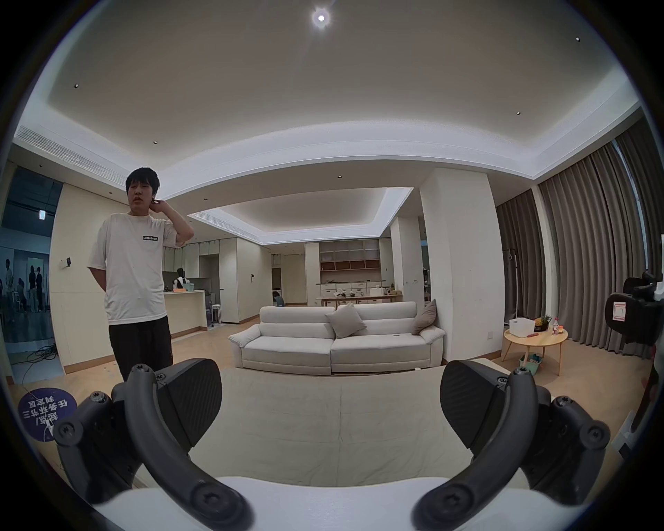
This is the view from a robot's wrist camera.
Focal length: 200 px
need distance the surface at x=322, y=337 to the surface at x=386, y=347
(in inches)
37.0 in

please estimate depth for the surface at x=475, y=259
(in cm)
183.3 cm

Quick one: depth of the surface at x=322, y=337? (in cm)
259.9 cm

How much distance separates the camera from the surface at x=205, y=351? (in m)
2.636 m

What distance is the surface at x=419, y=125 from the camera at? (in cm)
163.6 cm

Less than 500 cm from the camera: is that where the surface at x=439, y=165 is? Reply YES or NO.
YES

